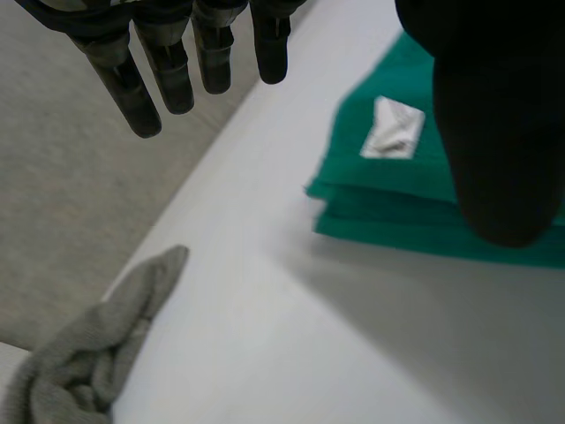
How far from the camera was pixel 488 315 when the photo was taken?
14.6cm

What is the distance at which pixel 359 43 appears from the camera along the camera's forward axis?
1.323 ft

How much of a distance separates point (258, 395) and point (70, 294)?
61.2 centimetres

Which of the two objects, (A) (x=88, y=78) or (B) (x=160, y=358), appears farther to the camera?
(A) (x=88, y=78)

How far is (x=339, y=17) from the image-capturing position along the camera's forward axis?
533 millimetres

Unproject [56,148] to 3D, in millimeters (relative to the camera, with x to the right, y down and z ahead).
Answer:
(-404, -118, 611)

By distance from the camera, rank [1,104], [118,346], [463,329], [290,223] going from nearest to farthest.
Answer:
[463,329] < [290,223] < [118,346] < [1,104]

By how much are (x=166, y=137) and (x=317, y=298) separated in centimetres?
56.6

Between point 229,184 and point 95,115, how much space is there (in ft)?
1.100

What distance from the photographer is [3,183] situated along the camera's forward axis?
59.0 centimetres

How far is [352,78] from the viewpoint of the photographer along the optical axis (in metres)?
0.363

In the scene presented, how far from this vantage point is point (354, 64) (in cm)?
38.3

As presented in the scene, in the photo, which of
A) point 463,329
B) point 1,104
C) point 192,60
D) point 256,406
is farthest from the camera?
point 192,60

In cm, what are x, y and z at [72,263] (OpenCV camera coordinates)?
(-40.6, 9.4, 66.3)

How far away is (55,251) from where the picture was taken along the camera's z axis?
25.41 inches

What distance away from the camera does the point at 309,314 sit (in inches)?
8.66

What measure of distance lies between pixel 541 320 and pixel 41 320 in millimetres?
792

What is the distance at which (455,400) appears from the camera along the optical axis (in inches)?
5.44

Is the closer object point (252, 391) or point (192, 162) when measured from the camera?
point (252, 391)

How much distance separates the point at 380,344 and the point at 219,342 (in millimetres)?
146

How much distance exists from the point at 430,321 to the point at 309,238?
0.117 metres

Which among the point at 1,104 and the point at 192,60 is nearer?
the point at 1,104

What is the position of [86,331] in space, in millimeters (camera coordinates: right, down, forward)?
(-206, 122, 360)
